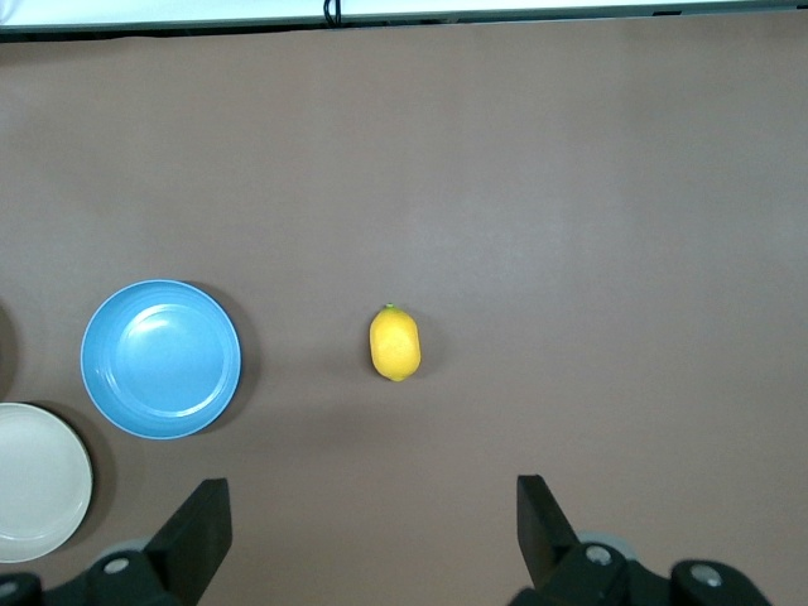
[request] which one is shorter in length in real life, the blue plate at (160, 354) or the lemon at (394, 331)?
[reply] lemon
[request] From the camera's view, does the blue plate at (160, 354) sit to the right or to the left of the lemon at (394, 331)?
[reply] left
